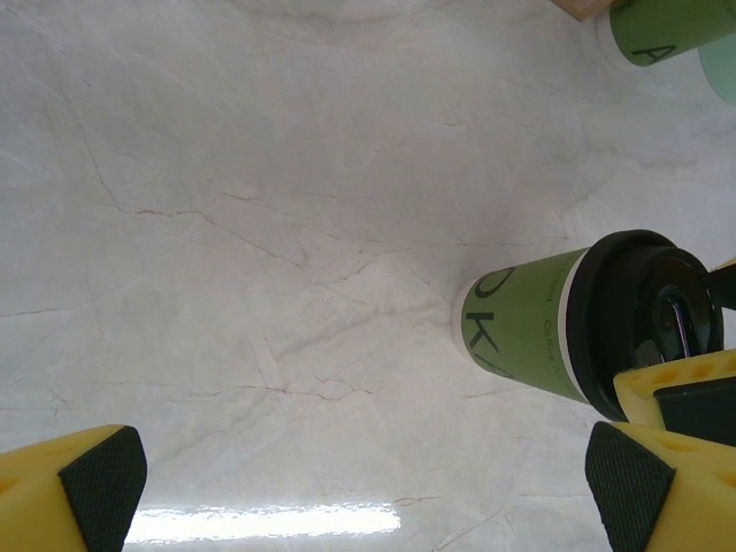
[request] Along the gripper's forward direction, how far do the fingertips have left to the green cup seen at 560,322?
[reply] 10.0 centimeters
[request] What's the left-right separation from the fingertips to the green cup seen at 560,322?
[reply] right: 8.6 centimeters
